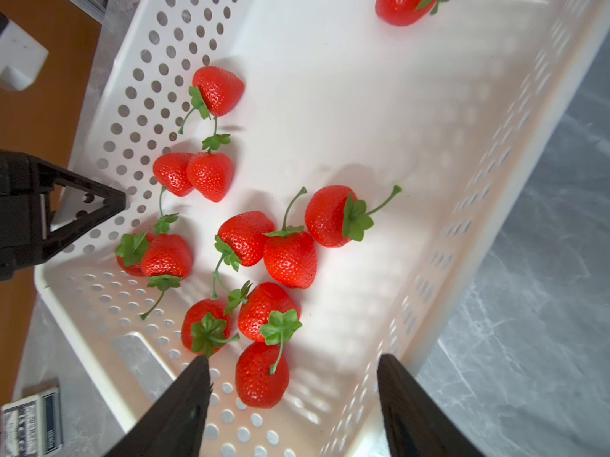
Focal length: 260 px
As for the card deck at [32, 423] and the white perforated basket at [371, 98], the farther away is the card deck.
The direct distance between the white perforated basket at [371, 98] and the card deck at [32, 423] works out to 48.1 centimeters.
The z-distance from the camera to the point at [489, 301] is 15.7 centimeters.
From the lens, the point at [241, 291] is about 20.2 centimeters away.
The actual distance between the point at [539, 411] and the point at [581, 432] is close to 1.7 centimeters.
